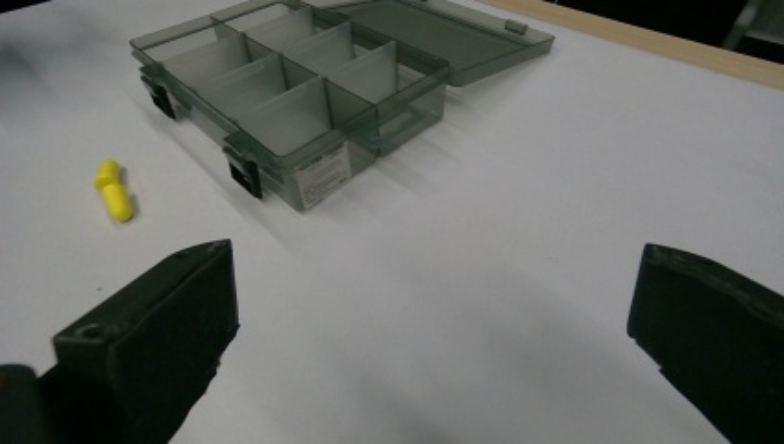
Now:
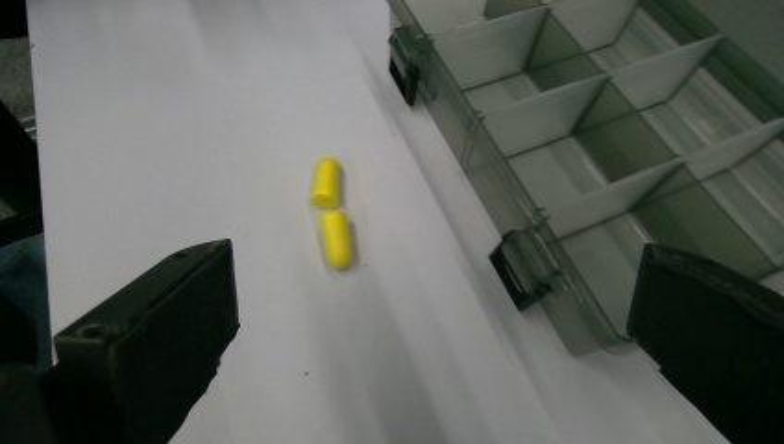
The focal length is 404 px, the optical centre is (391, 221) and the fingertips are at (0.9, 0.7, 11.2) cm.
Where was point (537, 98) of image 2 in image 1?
[233, 73]
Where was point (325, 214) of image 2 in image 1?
[104, 189]
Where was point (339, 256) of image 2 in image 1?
[120, 211]
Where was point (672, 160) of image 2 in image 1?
[315, 77]
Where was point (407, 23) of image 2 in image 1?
[148, 63]
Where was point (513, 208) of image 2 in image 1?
[221, 131]
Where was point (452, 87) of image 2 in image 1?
[185, 90]
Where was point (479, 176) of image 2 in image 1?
[216, 134]
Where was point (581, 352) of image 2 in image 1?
[302, 206]
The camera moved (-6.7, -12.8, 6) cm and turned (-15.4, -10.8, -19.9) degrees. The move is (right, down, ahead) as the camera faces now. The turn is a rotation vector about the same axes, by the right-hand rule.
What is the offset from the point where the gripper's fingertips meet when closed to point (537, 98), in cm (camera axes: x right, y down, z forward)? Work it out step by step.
In image 1: (233, 73)
Lens distortion: small
With the camera's turn undone = (233, 73) rotated by (15.4, 10.8, 19.9) degrees = (382, -95)
Shift in y = -95 - 98 = -193 px
Pixels from centre = -95 - 221 = -316 px
Depth = (focal length * move down - pixels from centre * move ahead) / shift = (404 * (-12.8) - (-316) * 6) / (-193) = (-5171.2 - (-1896)) / (-193) = -3275.2 / (-193) = 17.0 cm
Right of the camera = (x - centre x) * depth / focal length = (537 - 391) * 17.0 / 404 = 6.1 cm
Down from the camera = (y - centre y) * depth / focal length = (98 - 221) * 17.0 / 404 = -5.2 cm
Offset = (right, down, depth) - fingertips = (6.1, -5.2, 17.0) - (0.9, 0.7, 11.2) = (5.2, -5.9, 5.8) cm
Between the fingers? no
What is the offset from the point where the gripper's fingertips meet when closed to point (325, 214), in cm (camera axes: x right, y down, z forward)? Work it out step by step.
In image 1: (104, 189)
Lens distortion: small
With the camera's turn undone = (104, 189) rotated by (15.4, 10.8, 19.9) degrees = (231, 2)
Shift in y = 2 - 214 = -212 px
Pixels from centre = 2 - 221 = -219 px
Depth = (focal length * move down - pixels from centre * move ahead) / shift = (404 * (-12.8) - (-219) * 6) / (-212) = (-5171.2 - (-1314)) / (-212) = -3857.2 / (-212) = 18.2 cm
Right of the camera = (x - centre x) * depth / focal length = (325 - 391) * 18.2 / 404 = -3.0 cm
Down from the camera = (y - centre y) * depth / focal length = (214 - 221) * 18.2 / 404 = -0.3 cm
Offset = (right, down, depth) - fingertips = (-3.0, -0.3, 18.2) - (0.9, 0.7, 11.2) = (-3.9, -1.0, 7.0) cm
Between the fingers? no
